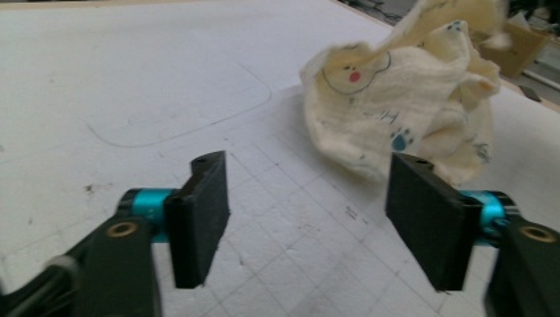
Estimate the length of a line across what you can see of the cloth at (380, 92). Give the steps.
True size ≈ 12.1 cm
Edges: (305, 92), (495, 92)
Size in the image = 495 - 305 = 190 px
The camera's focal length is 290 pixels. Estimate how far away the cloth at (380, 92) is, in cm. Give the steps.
Distance from the camera = focal length × true size / size in the image = 290 × 12.1 / 190 = 18.5 cm
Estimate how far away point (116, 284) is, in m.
0.05
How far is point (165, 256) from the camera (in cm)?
11.9
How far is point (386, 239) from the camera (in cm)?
16.6
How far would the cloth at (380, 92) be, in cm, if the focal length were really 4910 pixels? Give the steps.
Distance from the camera = focal length × true size / size in the image = 4910 × 12.1 / 190 = 312.7 cm
